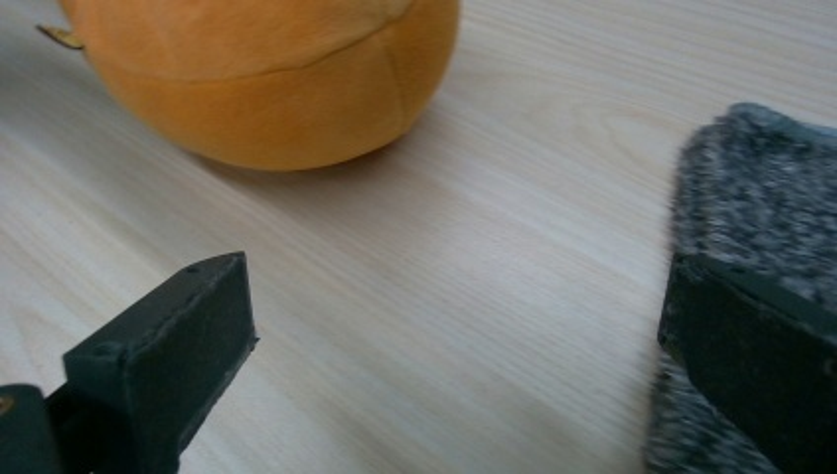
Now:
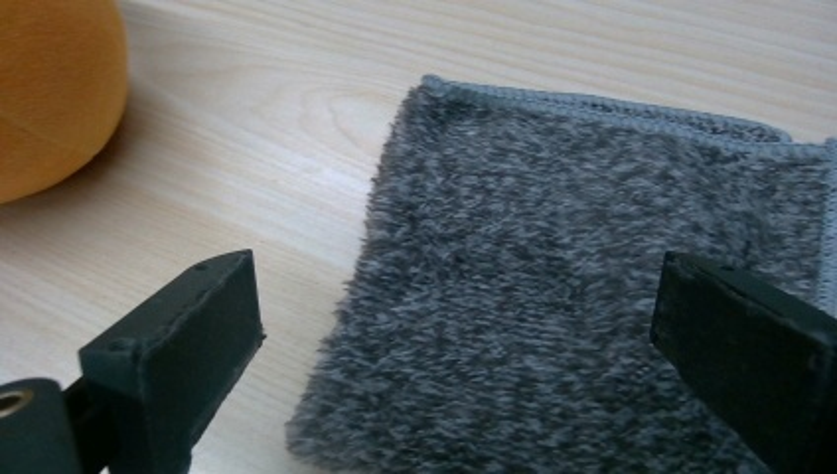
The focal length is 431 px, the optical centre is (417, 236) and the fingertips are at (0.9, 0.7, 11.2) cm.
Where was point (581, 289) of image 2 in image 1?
out of view
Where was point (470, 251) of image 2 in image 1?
[825, 293]
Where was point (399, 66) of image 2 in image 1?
[669, 92]
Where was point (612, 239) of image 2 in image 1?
out of view
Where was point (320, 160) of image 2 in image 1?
[603, 174]
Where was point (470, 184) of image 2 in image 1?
[806, 221]
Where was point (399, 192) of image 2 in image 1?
[734, 218]
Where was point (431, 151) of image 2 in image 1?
[749, 180]
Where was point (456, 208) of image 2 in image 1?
[796, 244]
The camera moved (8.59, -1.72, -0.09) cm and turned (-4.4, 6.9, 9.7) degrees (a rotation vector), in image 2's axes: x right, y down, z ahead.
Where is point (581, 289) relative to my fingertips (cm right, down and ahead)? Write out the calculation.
In image 1: out of view, so can't triangulate
Depth by eye ≈ 13.0 cm
Right of the camera = (x - centre x) · depth / focal length = (581 - 417) · 13.0 / 431 = 4.9 cm
Down from the camera = (y - centre y) · depth / focal length = (289 - 236) · 13.0 / 431 = 1.6 cm
Offset = (right, down, depth) - fingertips = (4.9, 1.6, 13.0) - (0.9, 0.7, 11.2) = (4.0, 0.9, 1.8) cm
Would the fingertips close on that exact spot? maybe
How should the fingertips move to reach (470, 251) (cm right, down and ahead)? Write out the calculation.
In image 1: (825, 293)
Lens distortion: small
Corrected for the turn = (825, 293) rotated by (4.4, -6.9, -9.7) degrees = (737, 197)
Disparity in x = 737 - 470 = 267 px
Pixels from centre = 737 - 417 = 320 px
Depth = (focal length · move right - pixels from centre · move ahead) / disparity = (431 · 8.59 - 320 · (-0.09)) / 267 = (3702.29 - (-28.8)) / 267 = 3731.09 / 267 = 14.0 cm
Right of the camera = (x - centre x) · depth / focal length = (470 - 417) · 14.0 / 431 = 1.7 cm
Down from the camera = (y - centre y) · depth / focal length = (251 - 236) · 14.0 / 431 = 0.5 cm
Offset = (right, down, depth) - fingertips = (1.7, 0.5, 14.0) - (0.9, 0.7, 11.2) = (0.8, -0.2, 2.8) cm
Would the fingertips close on that exact spot? no
